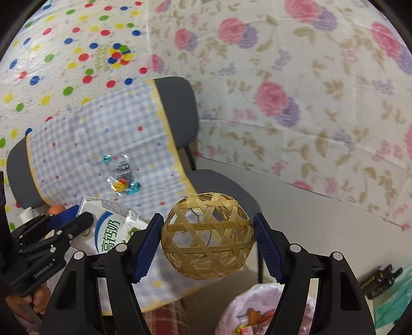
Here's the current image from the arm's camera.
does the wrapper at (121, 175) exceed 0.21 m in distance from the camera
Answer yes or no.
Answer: Yes
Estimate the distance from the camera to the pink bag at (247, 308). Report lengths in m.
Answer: Approx. 0.309 m
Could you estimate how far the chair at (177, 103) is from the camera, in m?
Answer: Approx. 0.501 m
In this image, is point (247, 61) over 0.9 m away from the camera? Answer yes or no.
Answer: No
